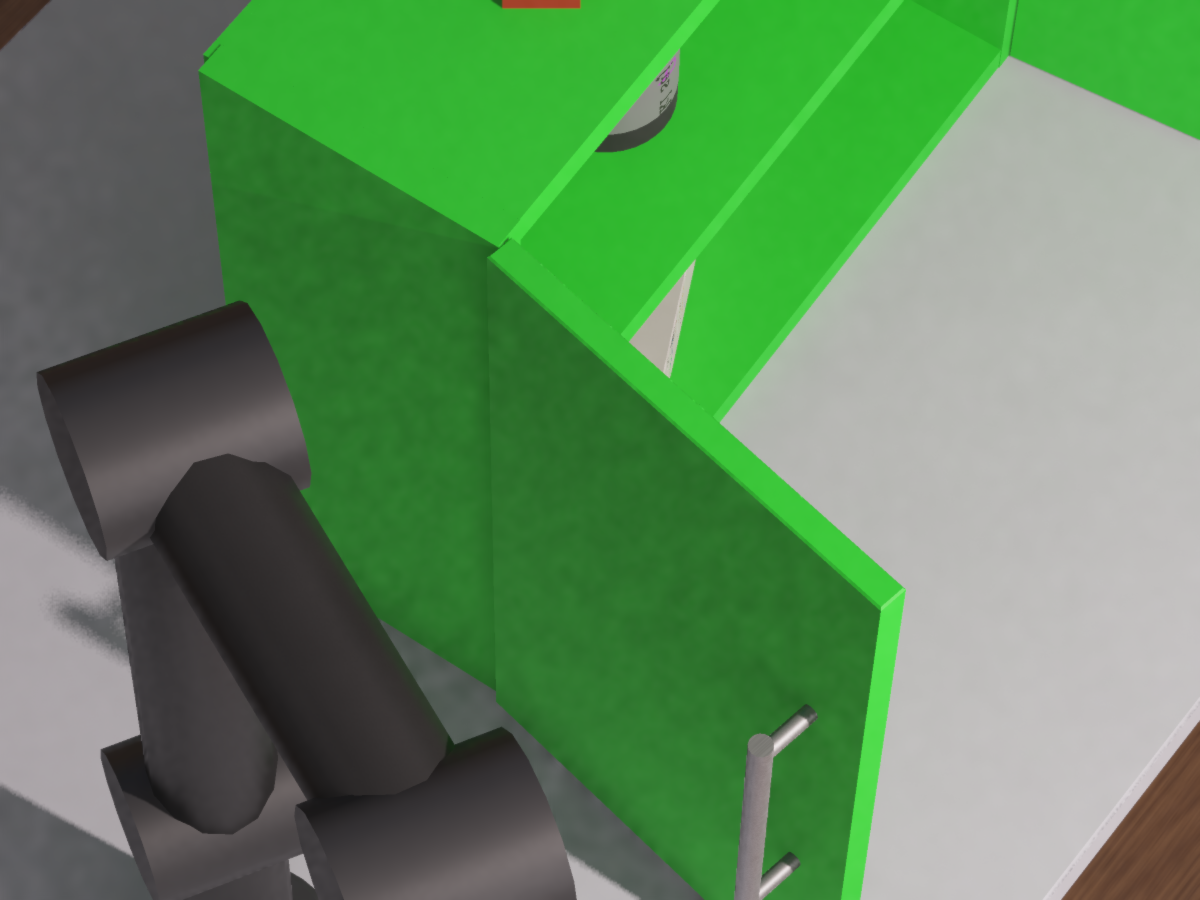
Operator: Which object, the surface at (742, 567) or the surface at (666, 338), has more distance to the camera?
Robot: The surface at (666, 338).
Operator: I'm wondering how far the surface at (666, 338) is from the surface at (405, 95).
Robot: Roughly 0.38 metres.
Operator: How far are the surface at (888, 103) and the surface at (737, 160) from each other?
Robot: Roughly 0.27 metres.
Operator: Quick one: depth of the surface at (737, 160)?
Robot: Roughly 2.07 metres.
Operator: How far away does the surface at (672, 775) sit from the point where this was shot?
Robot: Roughly 2.03 metres.
